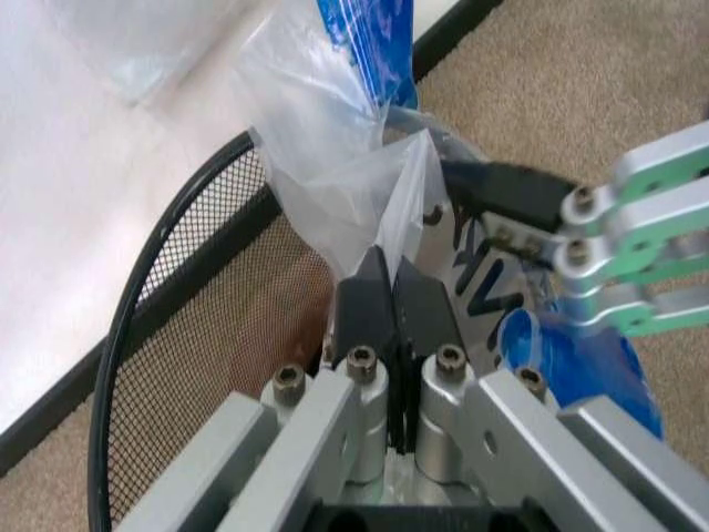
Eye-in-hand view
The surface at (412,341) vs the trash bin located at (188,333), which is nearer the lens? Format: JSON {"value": "surface at (412,341)"}
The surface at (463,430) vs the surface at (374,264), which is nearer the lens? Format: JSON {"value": "surface at (463,430)"}
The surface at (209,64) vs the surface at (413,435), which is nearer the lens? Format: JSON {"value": "surface at (413,435)"}
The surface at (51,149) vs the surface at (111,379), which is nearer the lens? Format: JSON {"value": "surface at (111,379)"}
